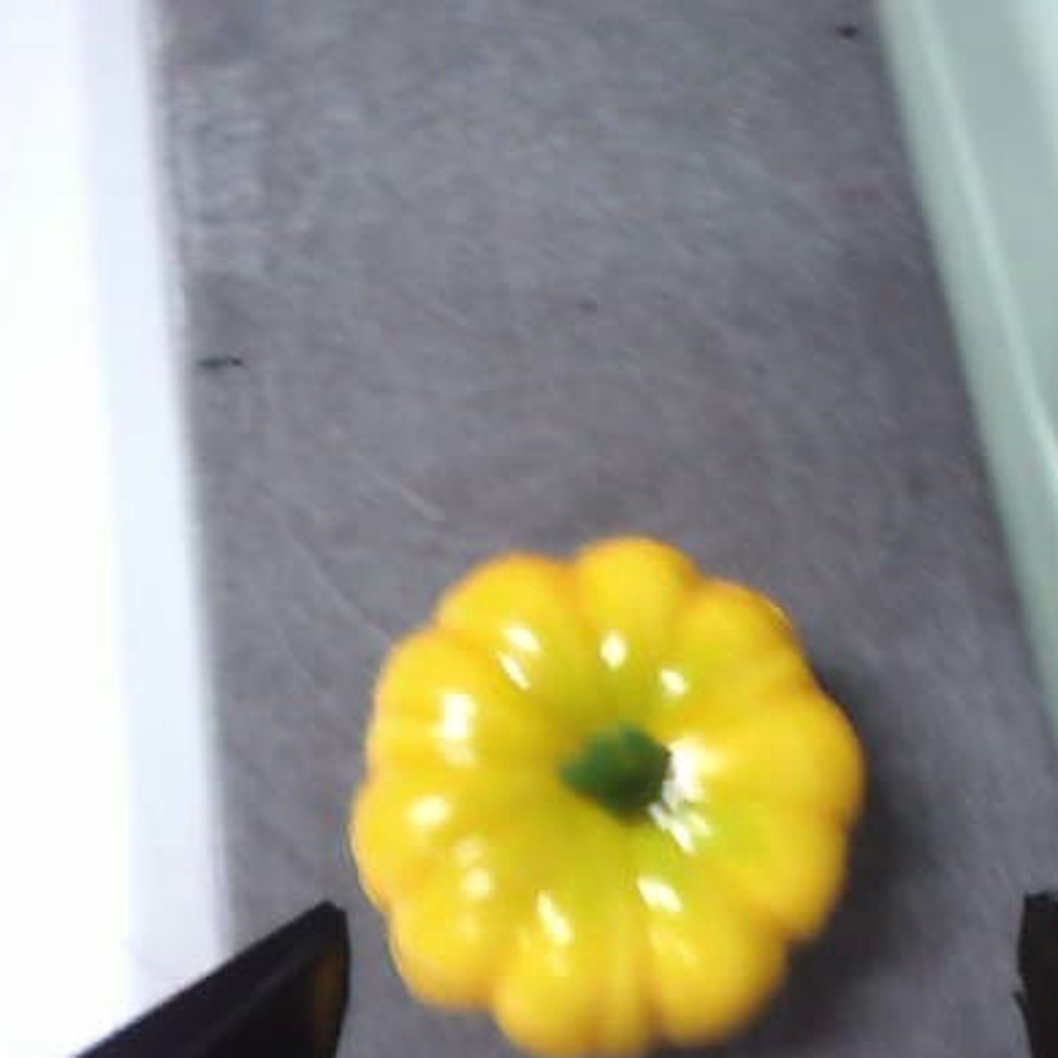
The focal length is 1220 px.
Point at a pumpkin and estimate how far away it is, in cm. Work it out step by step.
Pixel: (611, 788)
Opposite edges: (376, 687), (829, 914)
Span in the image = sqrt((829 - 376)^2 + (914 - 687)^2) = 507 px
Actual span ≈ 7.5 cm
Distance = focal length * actual span / span in the image = 1220 * 7.5 / 507 = 18.0 cm
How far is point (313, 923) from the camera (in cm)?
11.5
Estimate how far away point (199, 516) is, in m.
0.242
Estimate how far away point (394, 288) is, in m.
0.259
